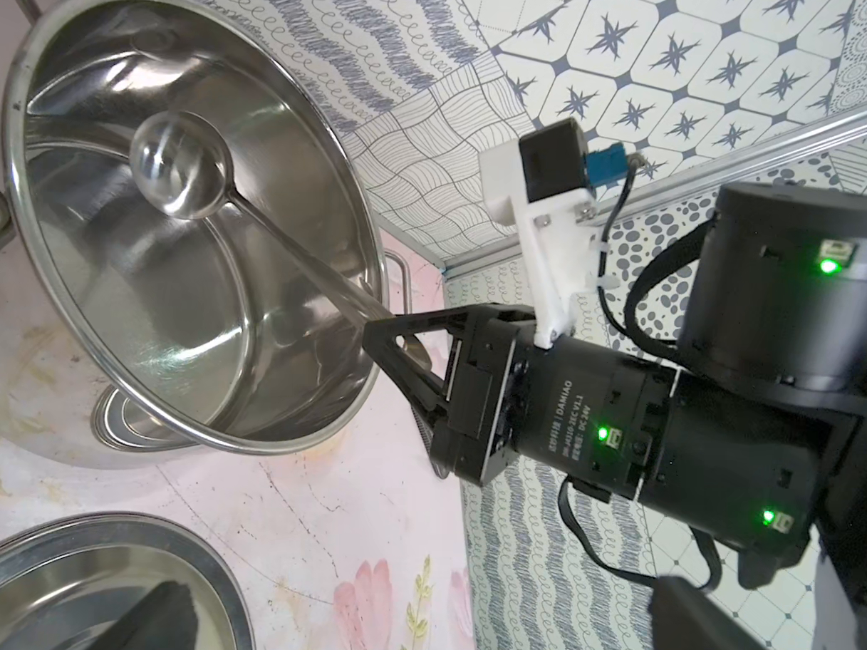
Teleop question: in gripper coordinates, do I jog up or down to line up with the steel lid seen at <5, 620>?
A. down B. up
A. down
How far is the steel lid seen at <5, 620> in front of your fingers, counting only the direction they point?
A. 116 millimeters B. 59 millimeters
A. 116 millimeters
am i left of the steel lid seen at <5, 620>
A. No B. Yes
A. No
